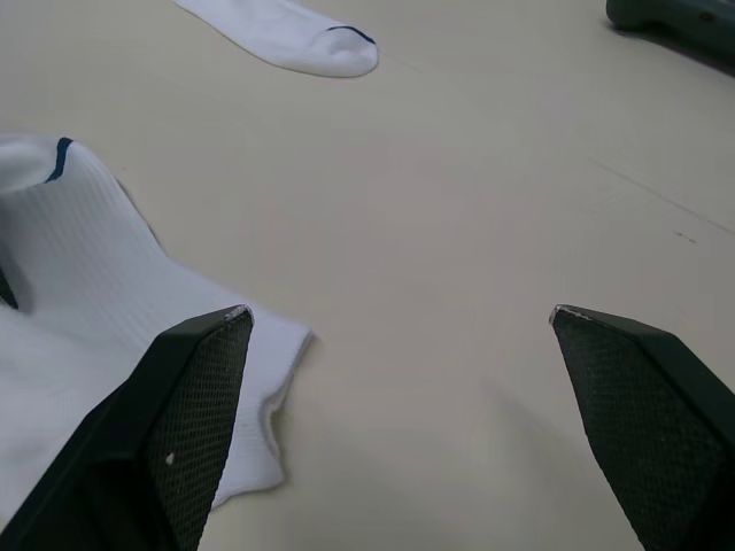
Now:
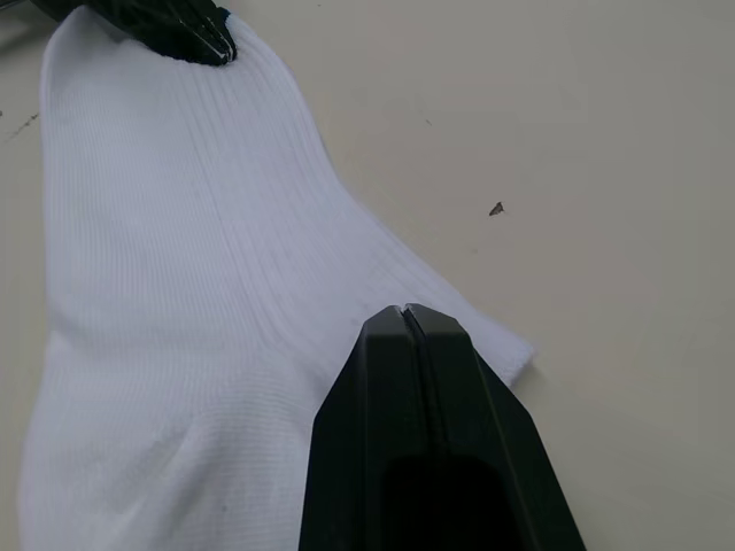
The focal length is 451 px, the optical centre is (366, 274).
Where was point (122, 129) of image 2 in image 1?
out of view
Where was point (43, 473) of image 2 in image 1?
out of view
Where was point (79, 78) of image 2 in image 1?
out of view
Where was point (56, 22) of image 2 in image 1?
out of view
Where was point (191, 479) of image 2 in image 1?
out of view
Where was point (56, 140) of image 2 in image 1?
out of view
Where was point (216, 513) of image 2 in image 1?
out of view
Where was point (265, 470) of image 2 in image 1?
out of view
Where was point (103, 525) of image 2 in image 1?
out of view
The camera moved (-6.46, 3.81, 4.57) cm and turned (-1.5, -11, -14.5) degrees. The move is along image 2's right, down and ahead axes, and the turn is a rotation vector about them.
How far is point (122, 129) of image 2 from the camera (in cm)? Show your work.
Same point in image 1: out of view, so can't triangulate
Estimated depth ≈ 14.5 cm
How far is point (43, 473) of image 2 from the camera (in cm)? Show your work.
Same point in image 1: out of view, so can't triangulate
Estimated depth ≈ 8.9 cm
